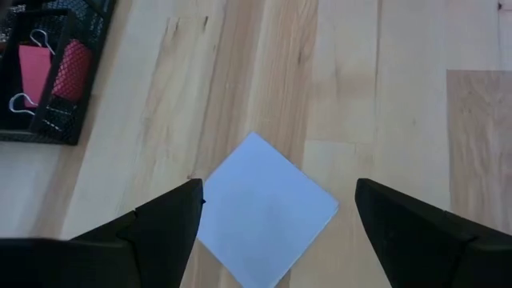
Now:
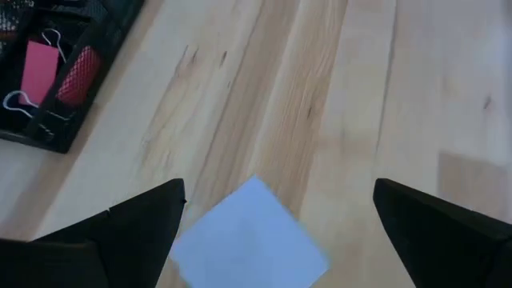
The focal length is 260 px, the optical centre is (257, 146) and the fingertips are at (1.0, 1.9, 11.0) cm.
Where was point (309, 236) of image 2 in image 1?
[313, 183]
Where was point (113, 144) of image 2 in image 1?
[115, 129]
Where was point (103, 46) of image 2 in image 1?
[88, 36]
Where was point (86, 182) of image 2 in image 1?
[98, 169]
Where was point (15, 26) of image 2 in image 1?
[8, 36]
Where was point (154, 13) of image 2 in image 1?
out of view
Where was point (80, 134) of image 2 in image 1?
[85, 125]
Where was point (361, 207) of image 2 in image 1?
[363, 146]
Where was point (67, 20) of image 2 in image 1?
[49, 17]
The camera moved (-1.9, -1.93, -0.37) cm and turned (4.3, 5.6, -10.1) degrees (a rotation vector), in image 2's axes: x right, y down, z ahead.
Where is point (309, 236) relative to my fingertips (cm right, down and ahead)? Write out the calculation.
Match in image 1: (313, 183)
Lens distortion: small
With the camera's turn undone = (313, 183) rotated by (-4.3, -5.6, 10.1) degrees = (279, 209)
Disparity in x = 279 - 309 = -30 px
Pixels from centre = 279 - 257 = 22 px
Depth = (focal length × move right - pixels from centre × move ahead) / disparity = (260 × (-1.9) - 22 × (-0.37)) / (-30) = (-494 - (-8.14)) / (-30) = -485.86 / (-30) = 16.2 cm
Right of the camera = (x - centre x) × depth / focal length = (309 - 257) × 16.2 / 260 = 3.2 cm
Down from the camera = (y - centre y) × depth / focal length = (236 - 146) × 16.2 / 260 = 5.6 cm
Offset = (right, down, depth) - fingertips = (3.2, 5.6, 16.2) - (1.0, 1.9, 11.0) = (2.2, 3.7, 5.2) cm
Between the fingers? no
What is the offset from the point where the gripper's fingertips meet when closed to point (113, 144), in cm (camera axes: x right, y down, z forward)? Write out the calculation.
Match in image 1: (115, 129)
Lens distortion: small
With the camera's turn undone = (115, 129) rotated by (-4.3, -5.6, 10.1) degrees = (85, 120)
Disparity in x = 85 - 113 = -28 px
Pixels from centre = 85 - 257 = -172 px
Depth = (focal length × move right - pixels from centre × move ahead) / disparity = (260 × (-1.9) - (-172) × (-0.37)) / (-28) = (-494 - 63.64) / (-28) = -557.64 / (-28) = 19.9 cm
Right of the camera ≈ -11.2 cm
Down from the camera ≈ -0.2 cm
Offset = (right, down, depth) - fingertips = (-11.2, -0.2, 19.9) - (1.0, 1.9, 11.0) = (-12.2, -2.1, 8.9) cm
Between the fingers? no
